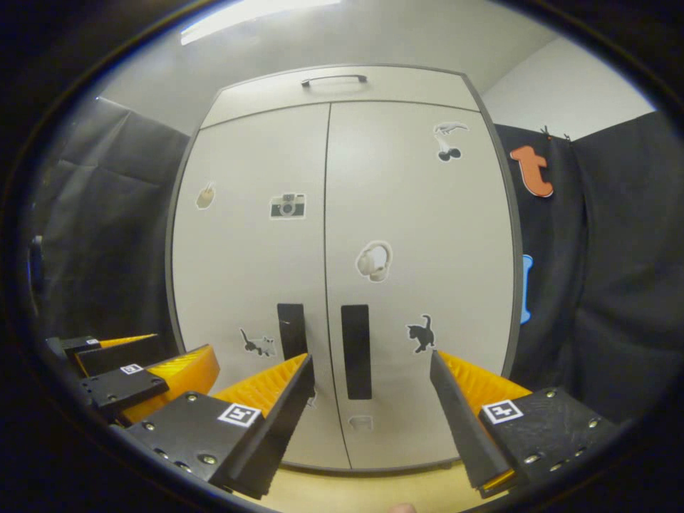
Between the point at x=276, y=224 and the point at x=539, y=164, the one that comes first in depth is the point at x=276, y=224.
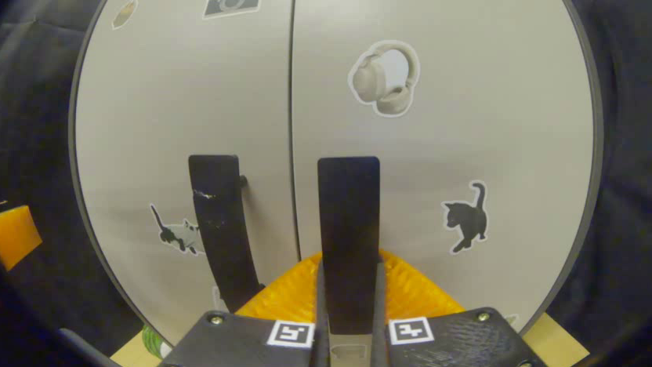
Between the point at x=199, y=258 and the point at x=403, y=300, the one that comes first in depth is the point at x=403, y=300.
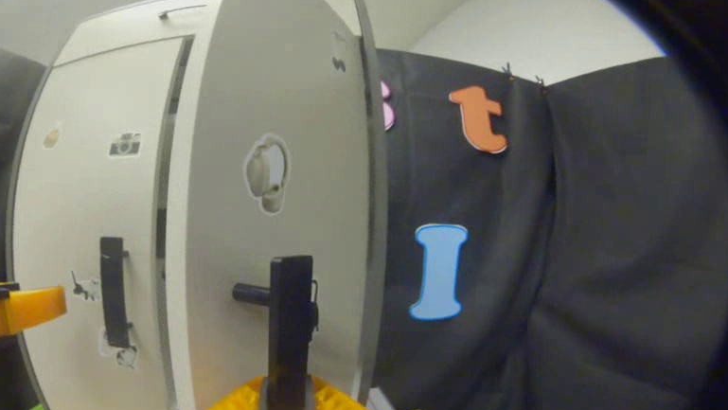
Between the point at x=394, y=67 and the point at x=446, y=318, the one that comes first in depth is the point at x=446, y=318.
